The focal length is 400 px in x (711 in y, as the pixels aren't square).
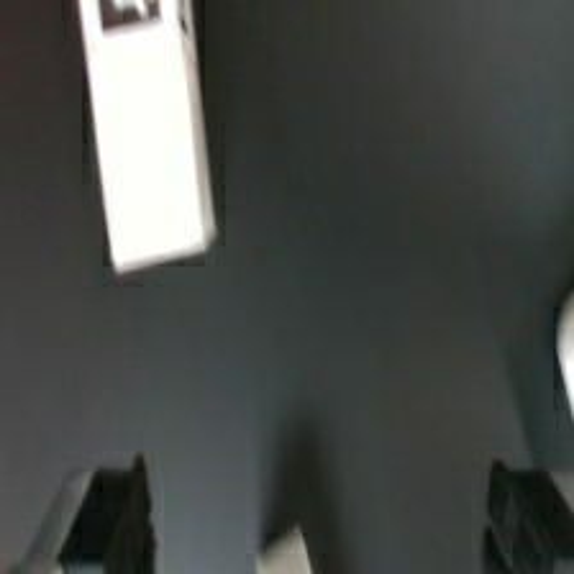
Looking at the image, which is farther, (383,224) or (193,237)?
(383,224)

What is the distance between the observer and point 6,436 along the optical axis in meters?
0.17

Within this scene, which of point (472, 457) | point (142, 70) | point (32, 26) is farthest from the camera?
point (472, 457)

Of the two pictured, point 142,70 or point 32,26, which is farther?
point 32,26

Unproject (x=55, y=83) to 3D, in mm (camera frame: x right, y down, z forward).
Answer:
(-93, -44, 161)

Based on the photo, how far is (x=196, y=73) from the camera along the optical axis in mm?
155

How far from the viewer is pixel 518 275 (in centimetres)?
17.7

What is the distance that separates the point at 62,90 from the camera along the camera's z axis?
0.528 ft

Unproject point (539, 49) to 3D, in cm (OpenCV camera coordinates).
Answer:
(10.4, -5.5, 17.0)

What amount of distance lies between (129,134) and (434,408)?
0.14 meters

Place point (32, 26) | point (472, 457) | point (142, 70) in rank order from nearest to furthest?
point (142, 70) → point (32, 26) → point (472, 457)

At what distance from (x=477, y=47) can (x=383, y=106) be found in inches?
1.63

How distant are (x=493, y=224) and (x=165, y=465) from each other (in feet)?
0.50

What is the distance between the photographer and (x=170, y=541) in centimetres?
17.8

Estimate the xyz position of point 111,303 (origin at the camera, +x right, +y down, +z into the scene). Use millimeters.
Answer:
(-75, 5, 169)

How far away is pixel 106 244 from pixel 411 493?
14.5 cm

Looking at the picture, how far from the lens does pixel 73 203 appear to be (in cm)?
16.5

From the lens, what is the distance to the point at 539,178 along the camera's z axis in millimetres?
174

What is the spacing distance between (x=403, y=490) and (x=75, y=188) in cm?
15.7

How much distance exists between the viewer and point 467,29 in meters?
0.17

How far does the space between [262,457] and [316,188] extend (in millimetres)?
70

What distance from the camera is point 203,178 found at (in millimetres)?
151

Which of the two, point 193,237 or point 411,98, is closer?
point 193,237
